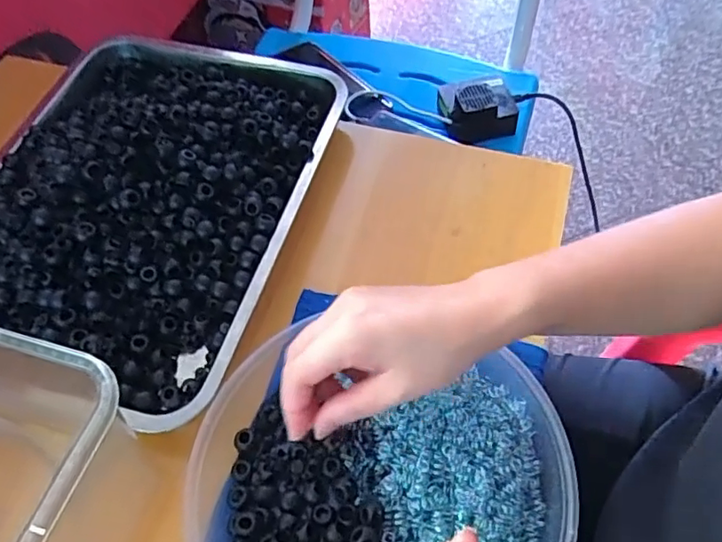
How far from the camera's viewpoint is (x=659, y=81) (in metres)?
1.663

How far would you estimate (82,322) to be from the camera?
1.366ft

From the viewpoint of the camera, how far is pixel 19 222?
1.441ft

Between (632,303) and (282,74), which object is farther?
(282,74)

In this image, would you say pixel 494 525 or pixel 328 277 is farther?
pixel 328 277

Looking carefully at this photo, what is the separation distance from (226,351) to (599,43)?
180.5 centimetres

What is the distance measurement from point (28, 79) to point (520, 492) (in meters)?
0.710

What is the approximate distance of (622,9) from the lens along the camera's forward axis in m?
2.054

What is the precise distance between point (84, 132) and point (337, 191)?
0.220m

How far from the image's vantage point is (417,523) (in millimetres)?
344

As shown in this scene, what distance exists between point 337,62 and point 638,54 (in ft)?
4.528

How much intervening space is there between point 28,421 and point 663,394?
1.612 ft

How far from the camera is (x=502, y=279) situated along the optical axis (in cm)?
32.6

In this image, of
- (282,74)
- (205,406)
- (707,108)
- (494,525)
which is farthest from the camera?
(707,108)

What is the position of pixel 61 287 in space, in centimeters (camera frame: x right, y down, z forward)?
(-21.4, 1.2, 42.3)

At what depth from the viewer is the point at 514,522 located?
0.338 m

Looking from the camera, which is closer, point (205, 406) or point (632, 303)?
point (632, 303)

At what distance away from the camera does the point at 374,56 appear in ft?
2.578

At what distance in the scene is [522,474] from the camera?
1.134 ft

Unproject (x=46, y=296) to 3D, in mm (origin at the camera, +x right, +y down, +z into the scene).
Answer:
(-224, 19, 421)

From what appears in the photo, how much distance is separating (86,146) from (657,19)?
2164 millimetres

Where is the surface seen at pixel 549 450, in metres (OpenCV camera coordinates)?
(0.120, 0.114, 0.353)

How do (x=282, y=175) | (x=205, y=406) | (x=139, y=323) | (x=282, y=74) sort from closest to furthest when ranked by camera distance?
(x=205, y=406)
(x=139, y=323)
(x=282, y=175)
(x=282, y=74)
